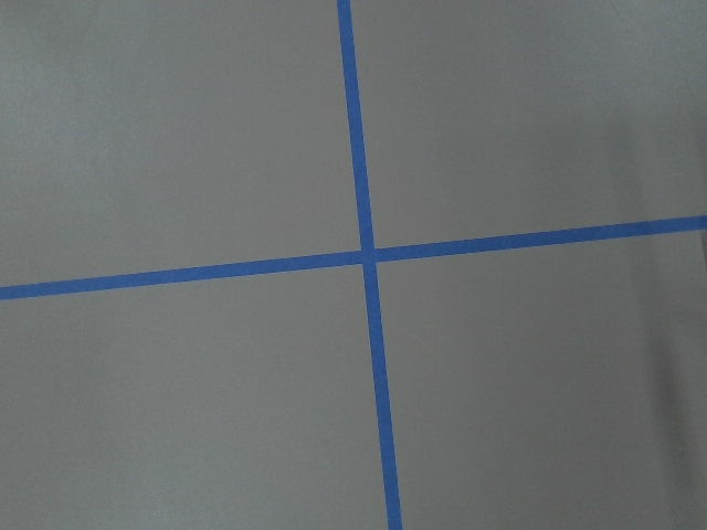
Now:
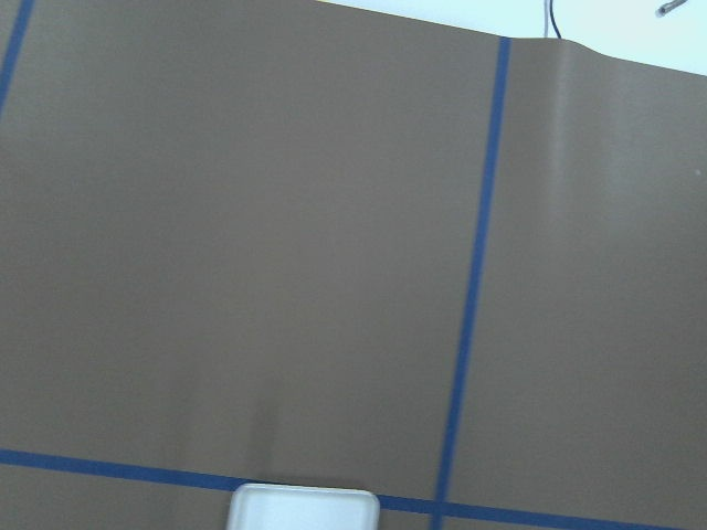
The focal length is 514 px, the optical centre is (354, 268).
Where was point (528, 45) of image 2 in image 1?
out of view
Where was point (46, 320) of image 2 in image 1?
[409, 115]
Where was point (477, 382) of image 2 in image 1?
out of view
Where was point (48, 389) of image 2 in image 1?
[431, 180]
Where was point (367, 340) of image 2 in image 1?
out of view
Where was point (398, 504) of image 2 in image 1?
out of view
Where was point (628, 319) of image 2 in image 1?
out of view
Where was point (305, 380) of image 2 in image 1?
[688, 112]
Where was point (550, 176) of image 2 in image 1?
out of view
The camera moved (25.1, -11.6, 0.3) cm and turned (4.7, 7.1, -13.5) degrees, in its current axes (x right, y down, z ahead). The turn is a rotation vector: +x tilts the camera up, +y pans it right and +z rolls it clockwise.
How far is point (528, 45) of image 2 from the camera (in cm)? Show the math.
In image 1: out of view, so can't triangulate
Depth by eye ≈ 46.0 cm
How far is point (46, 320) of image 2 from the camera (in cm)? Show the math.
In image 1: (409, 115)
Lens distortion: small
With the camera's turn undone = (409, 115) rotated by (-4.7, -7.1, 13.5) degrees = (373, 170)
Shift in x = 373 − 46 = 327 px
Pixels from centre = 373 − 354 = 19 px
Depth = (focal length × move right − pixels from centre × move ahead) / shift = (514 × 25.1 − 19 × 0.3) / 327 = (12901.4 − 5.7) / 327 = 12895.7 / 327 = 39.4 cm
